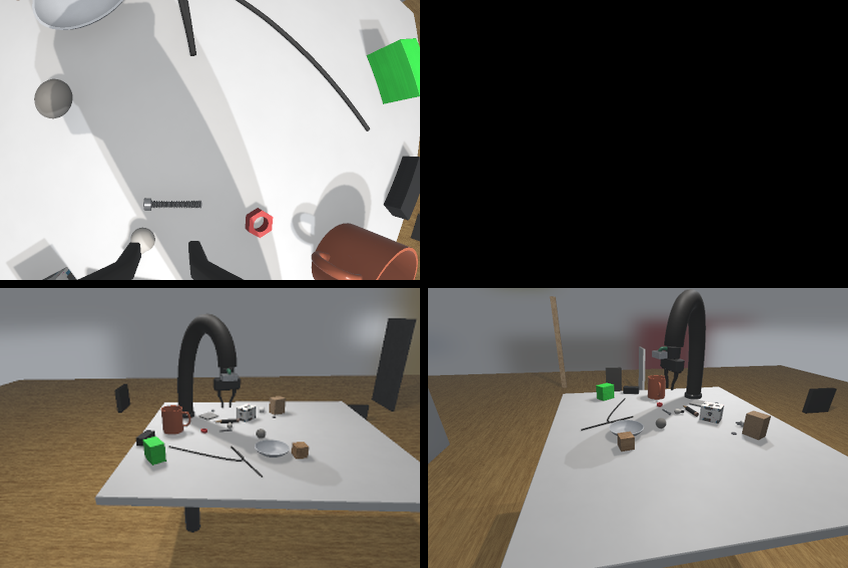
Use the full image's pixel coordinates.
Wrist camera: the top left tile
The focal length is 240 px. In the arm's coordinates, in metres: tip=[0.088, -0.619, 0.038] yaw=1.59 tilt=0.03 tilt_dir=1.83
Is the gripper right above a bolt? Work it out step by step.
Bolt: pixel (169, 204)
Going straight down, the gripper lands at: (167, 207)
Error right in the picture ≈ 0.003 m
Error up in the picture ≈ 0.005 m
Picture right, in the arm's axes = (cos(yaw), sin(yaw)) = (cos(1.59), sin(1.59)) = (-0.019, 1.000)
Picture up, in the arm's axes = (-sin(yaw), cos(yaw)) = (-1.000, -0.019)
Move = error right × picture right + error up × picture up = 0.003 × (-0.019, 1.000) + 0.005 × (-1.000, -0.019) = (-0.005, 0.003) m
Target = tip + move = (0.088, -0.619) + (-0.005, 0.003) = (0.083, -0.616) m
Distance to move = √((-0.005)² + 0.003²) = 0.006 m
Lined up (within 0.02 m)? 0.006 < 0.02, so yes
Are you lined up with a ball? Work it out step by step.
Ball: pixel (53, 98)
Going straight down, the gripper lands at: (167, 207)
Error right in the picture ≈ -0.099 m
Error up in the picture ≈ 0.109 m
Picture right, in the arm's axes = (cos(yaw), sin(yaw)) = (cos(1.59), sin(1.59)) = (-0.019, 1.000)
Picture up, in the arm's axes = (-sin(yaw), cos(yaw)) = (-1.000, -0.019)
Move = error right × picture right + error up × picture up = -0.099 × (-0.019, 1.000) + 0.109 × (-1.000, -0.019) = (-0.107, -0.101) m
Target = tip + move = (0.088, -0.619) + (-0.107, -0.101) = (-0.019, -0.720) m
Distance to move = √((-0.107)² + (-0.101)²) = 0.147 m
Lined up (within 0.02 m)? 0.147 ≥ 0.02, so no
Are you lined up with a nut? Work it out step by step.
Nut: pixel (265, 225)
Going straight down, the gripper lands at: (167, 207)
Error right in the picture ≈ 0.102 m
Error up in the picture ≈ -0.025 m
Picture right, in the arm's axes = (cos(yaw), sin(yaw)) = (cos(1.59), sin(1.59)) = (-0.019, 1.000)
Picture up, in the arm's axes = (-sin(yaw), cos(yaw)) = (-1.000, -0.019)
Move = error right × picture right + error up × picture up = 0.102 × (-0.019, 1.000) + (-0.025) × (-1.000, -0.019) = (0.023, 0.102) m
Target = tip + move = (0.088, -0.619) + (0.023, 0.102) = (0.111, -0.517) m
Distance to move = √(0.023² + 0.102²) = 0.105 m
Lined up (within 0.02 m)? 0.105 ≥ 0.02, so no
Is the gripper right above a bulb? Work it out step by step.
Bulb: pixel (143, 239)
Going straight down, the gripper lands at: (167, 207)
Error right in the picture ≈ -0.022 m
Error up in the picture ≈ -0.025 m
Picture right, in the arm's axes = (cos(yaw), sin(yaw)) = (cos(1.59), sin(1.59)) = (-0.019, 1.000)
Picture up, in the arm's axes = (-sin(yaw), cos(yaw)) = (-1.000, -0.019)
Move = error right × picture right + error up × picture up = -0.022 × (-0.019, 1.000) + (-0.025) × (-1.000, -0.019) = (0.025, -0.022) m
Target = tip + move = (0.088, -0.619) + (0.025, -0.022) = (0.113, -0.641) m
Distance to move = √(0.025² + (-0.022)²) = 0.033 m
Lined up (within 0.02 m)? 0.033 ≥ 0.02, so no
